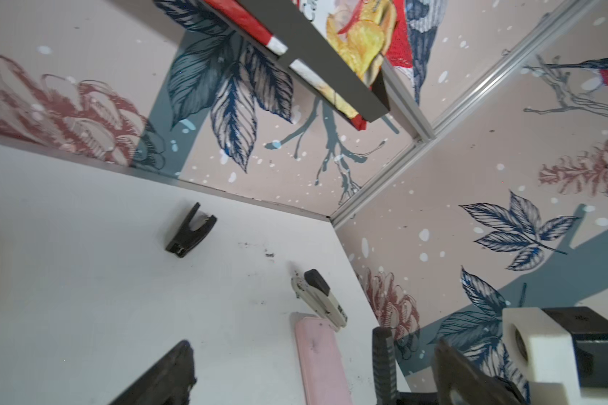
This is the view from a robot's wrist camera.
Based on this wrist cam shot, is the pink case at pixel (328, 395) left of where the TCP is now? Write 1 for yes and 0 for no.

0

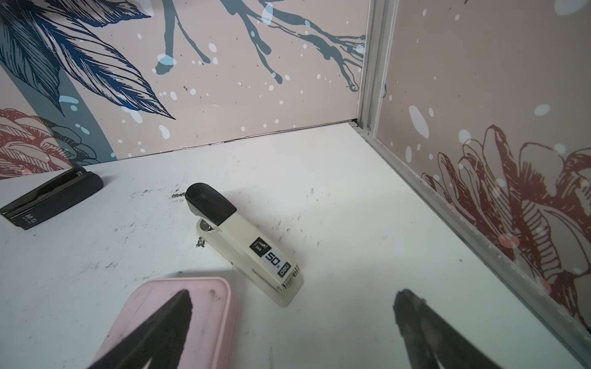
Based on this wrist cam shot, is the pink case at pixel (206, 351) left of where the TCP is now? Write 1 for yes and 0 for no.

1

